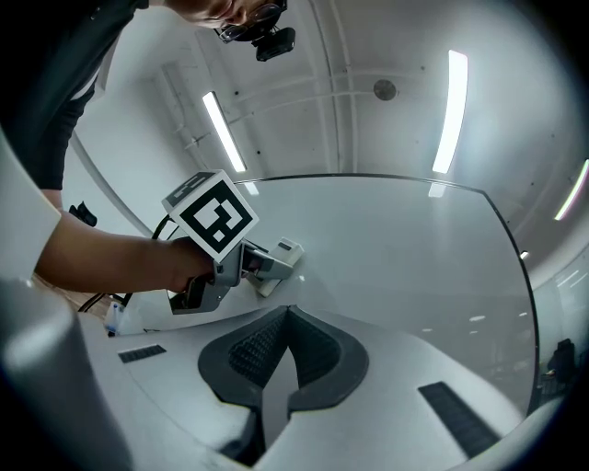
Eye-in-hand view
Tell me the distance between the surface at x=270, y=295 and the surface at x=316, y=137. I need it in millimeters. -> roughly 2255 mm
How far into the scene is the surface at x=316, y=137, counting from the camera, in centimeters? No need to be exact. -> roughly 182 cm
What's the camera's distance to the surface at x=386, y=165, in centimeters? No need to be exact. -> roughly 183 cm
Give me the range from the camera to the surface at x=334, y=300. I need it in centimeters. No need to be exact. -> roughly 21 cm
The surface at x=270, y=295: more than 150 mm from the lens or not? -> yes
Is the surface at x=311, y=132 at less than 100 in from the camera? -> yes
